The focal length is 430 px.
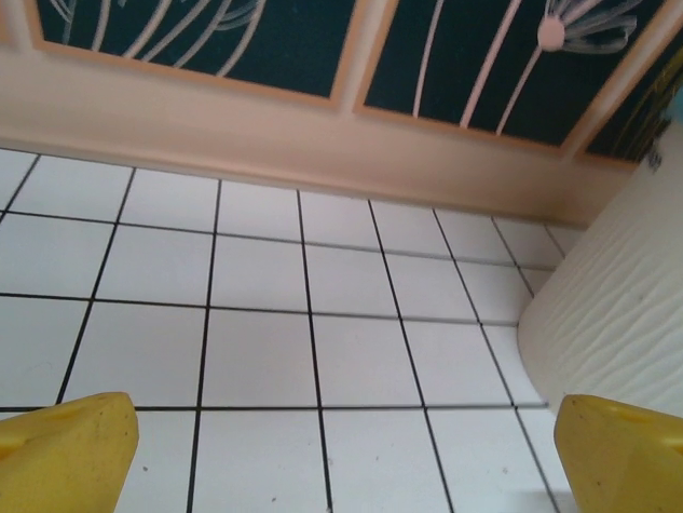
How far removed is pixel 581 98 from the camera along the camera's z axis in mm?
569

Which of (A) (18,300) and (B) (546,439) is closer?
(A) (18,300)

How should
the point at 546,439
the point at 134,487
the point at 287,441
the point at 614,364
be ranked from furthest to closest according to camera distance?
1. the point at 546,439
2. the point at 614,364
3. the point at 287,441
4. the point at 134,487

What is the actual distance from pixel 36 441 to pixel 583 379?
0.430 meters

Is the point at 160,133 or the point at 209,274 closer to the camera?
the point at 209,274

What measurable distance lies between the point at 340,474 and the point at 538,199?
550 mm

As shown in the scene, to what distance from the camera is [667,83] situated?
56.9 centimetres

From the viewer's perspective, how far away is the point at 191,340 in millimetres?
376

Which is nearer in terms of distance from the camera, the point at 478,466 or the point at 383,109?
the point at 478,466

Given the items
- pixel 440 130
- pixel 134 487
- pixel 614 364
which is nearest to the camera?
pixel 134 487

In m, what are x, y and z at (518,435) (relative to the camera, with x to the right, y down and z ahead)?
(0.167, 0.169, 0.399)

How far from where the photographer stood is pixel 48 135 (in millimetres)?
500

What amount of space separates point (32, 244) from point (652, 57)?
0.739 meters

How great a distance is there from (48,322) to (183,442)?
0.155 m

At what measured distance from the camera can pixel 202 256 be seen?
1.456 feet

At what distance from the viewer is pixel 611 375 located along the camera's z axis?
1.204ft

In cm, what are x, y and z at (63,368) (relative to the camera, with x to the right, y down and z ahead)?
(-21.7, 8.7, 32.8)

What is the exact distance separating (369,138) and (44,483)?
21.48 inches

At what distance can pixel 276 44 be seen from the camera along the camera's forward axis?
0.470 m

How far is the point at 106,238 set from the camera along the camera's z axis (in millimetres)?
426

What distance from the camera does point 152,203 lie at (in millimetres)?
476

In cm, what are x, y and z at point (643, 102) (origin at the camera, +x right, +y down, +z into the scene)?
(41.6, -21.2, 58.4)

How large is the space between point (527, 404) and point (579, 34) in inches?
16.98
